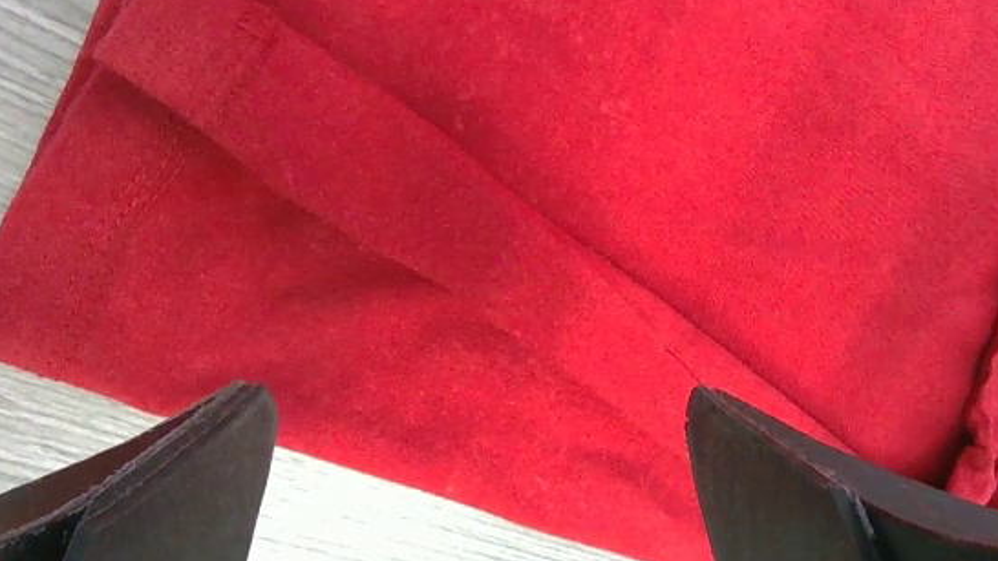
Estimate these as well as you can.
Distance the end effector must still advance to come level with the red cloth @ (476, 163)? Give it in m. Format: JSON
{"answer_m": 0.073}
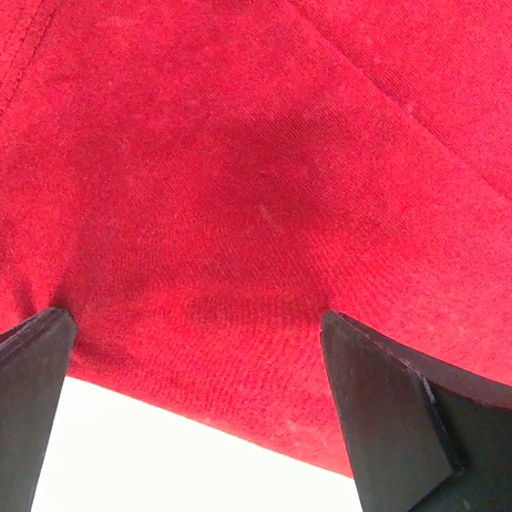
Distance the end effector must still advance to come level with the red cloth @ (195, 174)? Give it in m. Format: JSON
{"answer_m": 0.025}
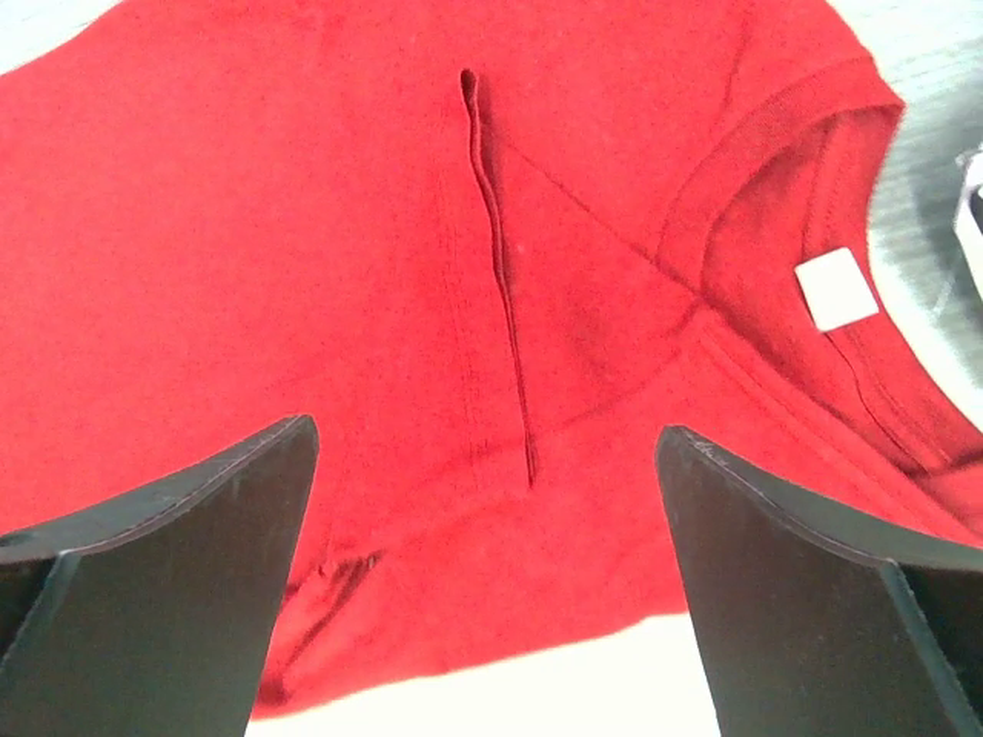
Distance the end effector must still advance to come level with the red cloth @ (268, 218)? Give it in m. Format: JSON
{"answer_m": 0.162}
